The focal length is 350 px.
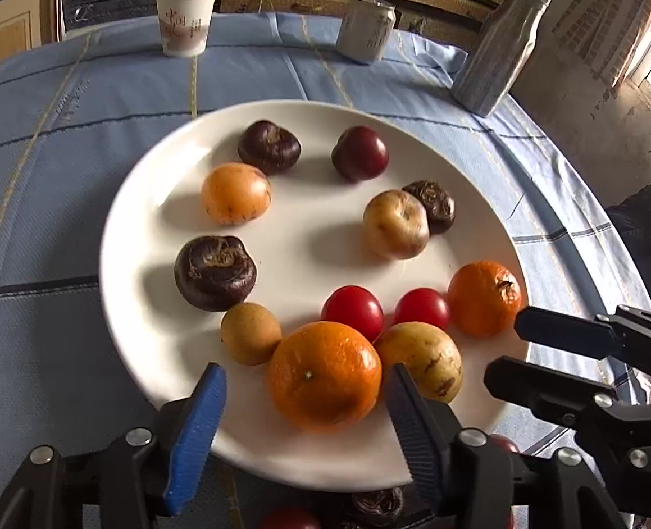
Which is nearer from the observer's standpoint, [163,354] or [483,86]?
[163,354]

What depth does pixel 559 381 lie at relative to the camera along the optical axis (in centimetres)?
9.8

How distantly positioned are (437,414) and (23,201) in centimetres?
28.5

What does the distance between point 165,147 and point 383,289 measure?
15.9 centimetres

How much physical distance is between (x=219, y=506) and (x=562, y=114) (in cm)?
174.2

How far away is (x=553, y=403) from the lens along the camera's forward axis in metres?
0.093

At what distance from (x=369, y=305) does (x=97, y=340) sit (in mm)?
144

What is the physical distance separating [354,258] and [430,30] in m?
1.364

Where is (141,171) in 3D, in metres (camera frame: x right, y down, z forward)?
(-0.103, -0.054, 0.171)

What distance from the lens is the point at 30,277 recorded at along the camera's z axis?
0.510 feet

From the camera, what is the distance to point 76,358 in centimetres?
14.3

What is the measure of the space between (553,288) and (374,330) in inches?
8.34

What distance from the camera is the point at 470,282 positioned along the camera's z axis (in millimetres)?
184

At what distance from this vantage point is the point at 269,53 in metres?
0.367

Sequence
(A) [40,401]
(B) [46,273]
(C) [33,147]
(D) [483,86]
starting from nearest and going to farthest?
(A) [40,401], (B) [46,273], (C) [33,147], (D) [483,86]

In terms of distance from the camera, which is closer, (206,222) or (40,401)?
(40,401)

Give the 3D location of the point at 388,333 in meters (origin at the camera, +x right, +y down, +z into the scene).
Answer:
(0.030, 0.032, 0.160)

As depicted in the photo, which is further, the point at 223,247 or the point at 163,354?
the point at 223,247

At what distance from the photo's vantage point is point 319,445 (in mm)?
136

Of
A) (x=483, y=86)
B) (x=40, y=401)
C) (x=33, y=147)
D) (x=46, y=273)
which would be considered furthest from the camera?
(x=483, y=86)

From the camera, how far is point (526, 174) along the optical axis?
1.125 feet

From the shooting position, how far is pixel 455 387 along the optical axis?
145 mm

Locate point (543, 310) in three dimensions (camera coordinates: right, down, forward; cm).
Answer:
(11.0, 2.1, 14.7)
